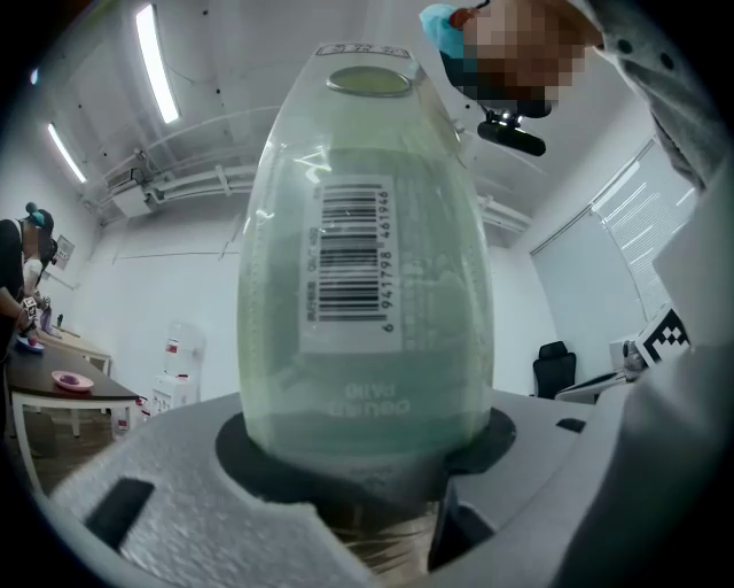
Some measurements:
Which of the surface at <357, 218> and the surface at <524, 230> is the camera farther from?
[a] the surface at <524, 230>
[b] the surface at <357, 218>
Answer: [a]
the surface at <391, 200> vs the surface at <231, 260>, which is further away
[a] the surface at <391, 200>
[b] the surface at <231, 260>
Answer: [b]
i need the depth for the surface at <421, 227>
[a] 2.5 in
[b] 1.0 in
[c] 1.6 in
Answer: [a]
